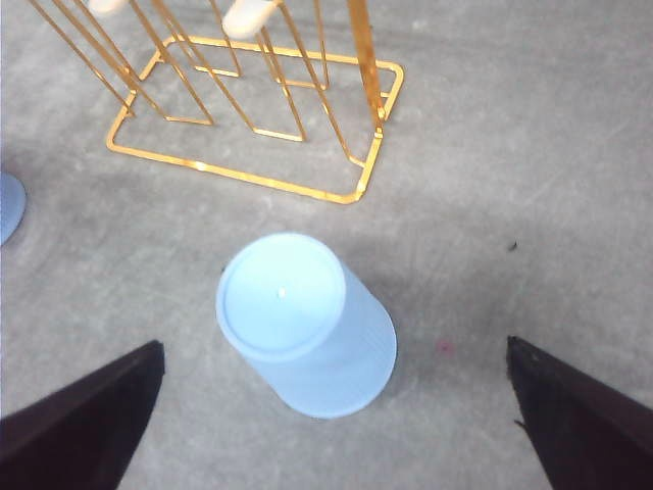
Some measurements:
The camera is 29 cm above the floor.
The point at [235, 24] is 15 cm above the floor.
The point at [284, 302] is 11 cm above the floor.
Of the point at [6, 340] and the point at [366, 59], the point at [366, 59] is higher.
